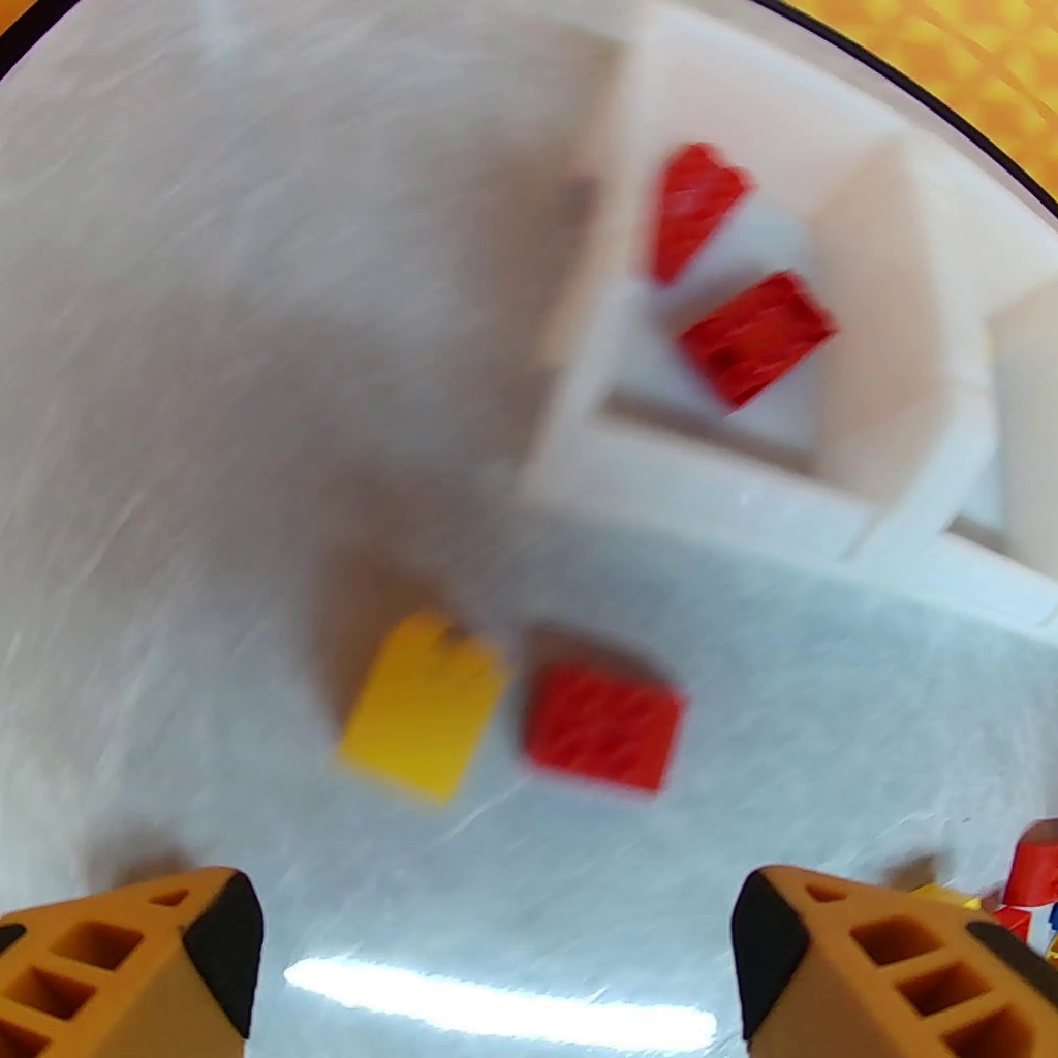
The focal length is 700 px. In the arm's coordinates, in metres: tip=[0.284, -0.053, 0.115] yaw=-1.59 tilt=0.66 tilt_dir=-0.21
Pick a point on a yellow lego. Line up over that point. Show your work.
Yellow lego: pixel (421, 709)
Spot straight below the gripper: (400, 790)
Gap right in the picture ~ 0.005 m
Gap up in the picture ~ 0.021 m
Picture right, in the arm's axes = (cos(yaw), sin(yaw)) = (cos(-1.59), sin(-1.59)) = (-0.019, -1.000)
Picture up, in the arm's axes = (-sin(yaw), cos(yaw)) = (1.000, -0.019)
Move = gap right * picture right + gap up * picture up = 0.005 * (-0.019, -1.000) + 0.021 * (1.000, -0.019) = (0.021, -0.005) m
New position = tip + move = (0.284, -0.053) + (0.021, -0.005) = (0.305, -0.058) m
Length of the move = sqrt(0.021**2 + (-0.005)**2) = 0.022 m
Lined up already (within 0.02 m)? 0.022 >= 0.02, so no
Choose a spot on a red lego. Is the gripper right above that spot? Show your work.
Red lego: pixel (601, 722)
Spot straight below the gripper: (400, 790)
Gap right in the picture ~ 0.057 m
Gap up in the picture ~ 0.016 m
Picture right, in the arm's axes = (cos(yaw), sin(yaw)) = (cos(-1.59), sin(-1.59)) = (-0.019, -1.000)
Picture up, in the arm's axes = (-sin(yaw), cos(yaw)) = (1.000, -0.019)
Move = gap right * picture right + gap up * picture up = 0.057 * (-0.019, -1.000) + 0.016 * (1.000, -0.019) = (0.015, -0.057) m
New position = tip + move = (0.284, -0.053) + (0.015, -0.057) = (0.299, -0.110) m
Length of the move = sqrt(0.015**2 + (-0.057)**2) = 0.059 m
Lined up (within 0.02 m)? 0.059 >= 0.02, so no
